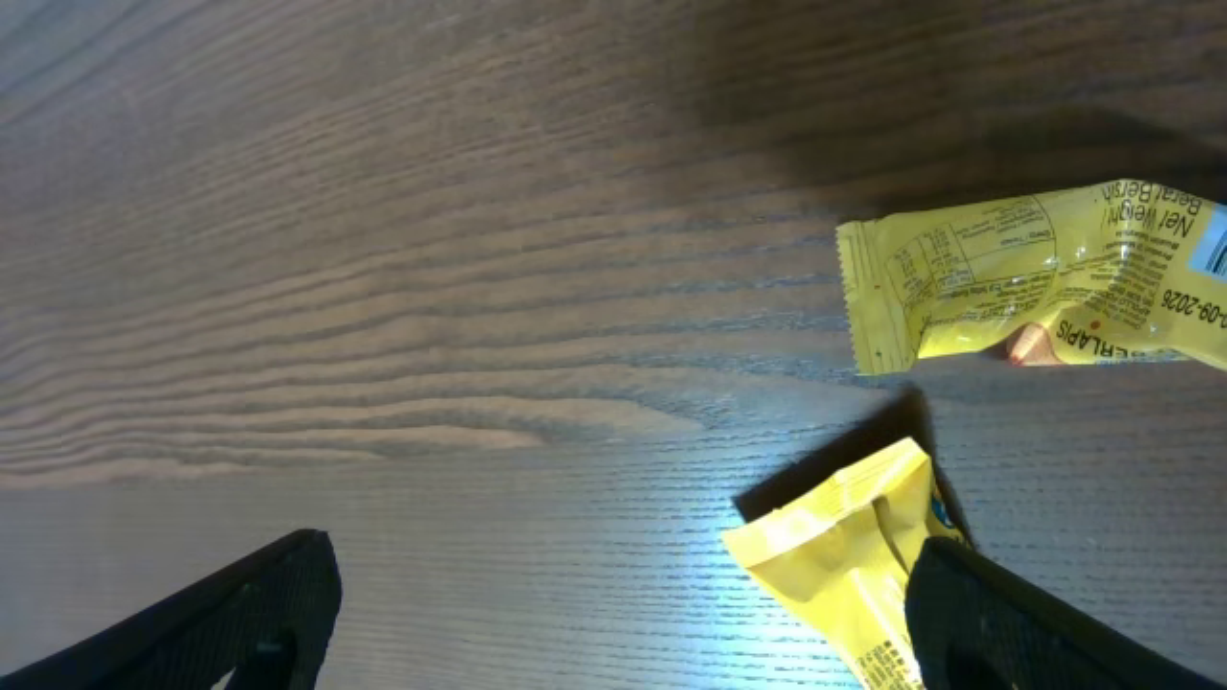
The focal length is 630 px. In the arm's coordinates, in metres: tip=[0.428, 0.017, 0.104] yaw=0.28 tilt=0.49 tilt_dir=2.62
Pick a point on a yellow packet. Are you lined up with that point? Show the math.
Yellow packet: pixel (1084, 267)
Going straight down, the gripper lands at: (737, 415)
Error right in the image ≈ 0.082 m
Error up in the image ≈ 0.047 m
Image right, in the arm's axes = (cos(yaw), sin(yaw)) = (cos(0.28), sin(0.28)) = (0.961, 0.276)
Image up, in the arm's axes = (-sin(yaw), cos(yaw)) = (-0.276, 0.961)
Move = error right × image right + error up × image up = 0.082 × (0.961, 0.276) + 0.047 × (-0.276, 0.961) = (0.066, 0.068) m
Goal = tip + move = (0.428, 0.017) + (0.066, 0.068) = (0.494, 0.085) m
Length of the move = √(0.066² + 0.068²) = 0.095 m
Lined up (within 0.02 m)? 0.095 ≥ 0.02, so no
